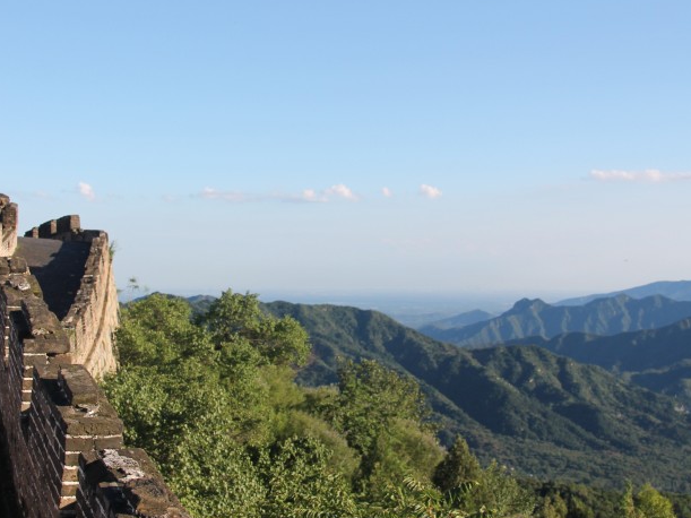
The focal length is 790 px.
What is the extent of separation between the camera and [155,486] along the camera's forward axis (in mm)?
4791

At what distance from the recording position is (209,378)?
2343cm

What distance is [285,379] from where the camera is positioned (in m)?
35.6

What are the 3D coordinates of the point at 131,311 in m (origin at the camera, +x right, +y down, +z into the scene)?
(-8.31, 2.05, 30.32)

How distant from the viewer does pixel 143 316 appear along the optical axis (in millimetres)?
29845

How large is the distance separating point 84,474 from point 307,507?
11.8 metres

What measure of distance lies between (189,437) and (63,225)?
16950mm

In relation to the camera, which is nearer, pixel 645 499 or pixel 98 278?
pixel 98 278

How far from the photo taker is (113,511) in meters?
4.54

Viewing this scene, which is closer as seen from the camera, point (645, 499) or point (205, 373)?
point (205, 373)

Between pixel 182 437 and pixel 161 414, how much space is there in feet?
2.76

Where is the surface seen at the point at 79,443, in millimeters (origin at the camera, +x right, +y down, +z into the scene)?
(-1886, 1313, 5503)

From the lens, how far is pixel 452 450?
143 feet

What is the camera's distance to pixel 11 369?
7914 mm

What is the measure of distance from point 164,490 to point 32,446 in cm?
248

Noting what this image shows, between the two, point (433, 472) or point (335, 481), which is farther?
point (433, 472)

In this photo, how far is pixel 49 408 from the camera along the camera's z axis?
6144 mm

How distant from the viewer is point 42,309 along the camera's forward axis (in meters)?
7.97

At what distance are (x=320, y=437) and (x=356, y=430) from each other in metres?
5.03

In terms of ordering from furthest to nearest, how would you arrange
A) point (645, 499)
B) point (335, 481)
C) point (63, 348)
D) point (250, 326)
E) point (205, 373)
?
point (645, 499)
point (250, 326)
point (205, 373)
point (335, 481)
point (63, 348)

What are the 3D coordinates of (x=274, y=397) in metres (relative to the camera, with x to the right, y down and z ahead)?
(-2.87, 5.59, 31.48)

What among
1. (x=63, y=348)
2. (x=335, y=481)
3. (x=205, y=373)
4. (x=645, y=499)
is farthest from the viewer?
(x=645, y=499)

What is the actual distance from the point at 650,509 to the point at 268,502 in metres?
40.0
